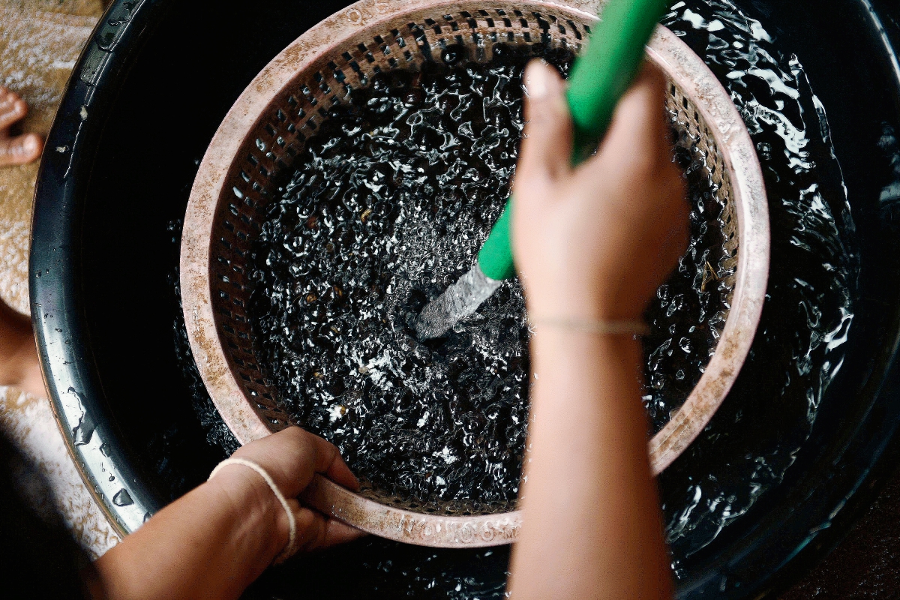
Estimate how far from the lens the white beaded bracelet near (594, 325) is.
13.6 inches
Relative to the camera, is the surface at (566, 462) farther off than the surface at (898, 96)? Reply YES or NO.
NO
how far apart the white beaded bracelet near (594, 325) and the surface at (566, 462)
2.5 inches
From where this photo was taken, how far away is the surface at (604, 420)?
13.6 inches
